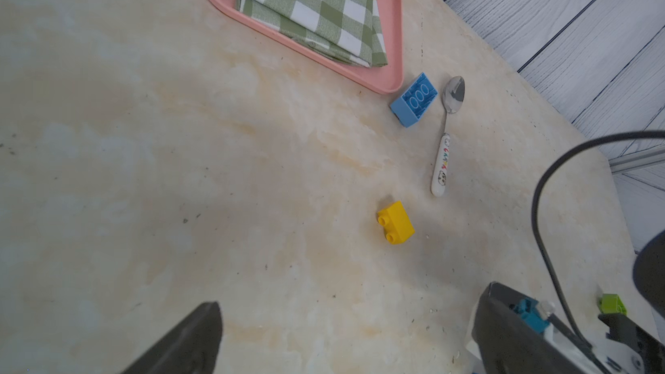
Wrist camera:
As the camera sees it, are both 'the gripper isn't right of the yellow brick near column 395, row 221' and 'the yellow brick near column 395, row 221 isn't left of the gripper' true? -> yes
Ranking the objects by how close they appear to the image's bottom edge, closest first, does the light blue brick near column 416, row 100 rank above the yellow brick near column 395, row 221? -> no
